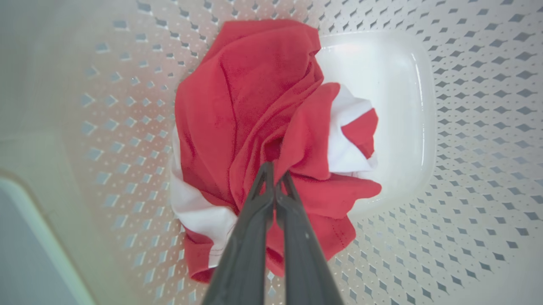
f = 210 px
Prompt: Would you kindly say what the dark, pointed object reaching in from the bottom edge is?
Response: The gripper's jaws

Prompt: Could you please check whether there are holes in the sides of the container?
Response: Yes, its sides are covered in small holes.

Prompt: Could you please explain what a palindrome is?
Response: A palindrome is a word or phrase that reads the same forwards and backwards.

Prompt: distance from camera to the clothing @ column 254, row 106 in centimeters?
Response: 18.9 cm

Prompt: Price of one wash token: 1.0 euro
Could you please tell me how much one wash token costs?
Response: 1.0 euro

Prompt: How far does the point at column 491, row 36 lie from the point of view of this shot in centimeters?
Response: 14.7 cm

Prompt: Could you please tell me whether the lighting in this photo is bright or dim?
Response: Bright

